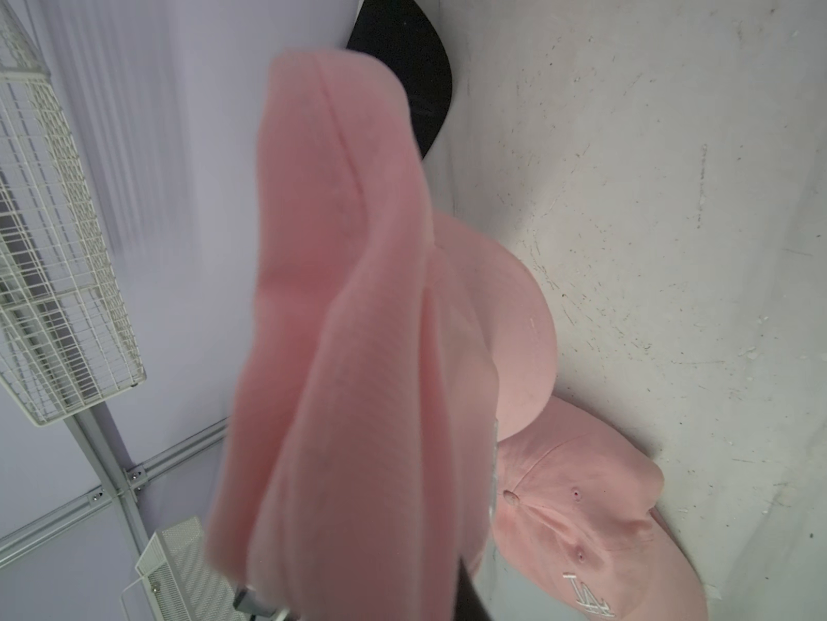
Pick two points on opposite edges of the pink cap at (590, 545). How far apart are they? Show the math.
True span ≈ 15.9 cm
Edges: (549, 594), (657, 467)
Span in pixels = √((657 - 549)² + (594 - 467)²) = 167 px
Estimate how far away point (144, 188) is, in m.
0.410
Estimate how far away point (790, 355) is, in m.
0.246
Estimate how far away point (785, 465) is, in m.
0.265
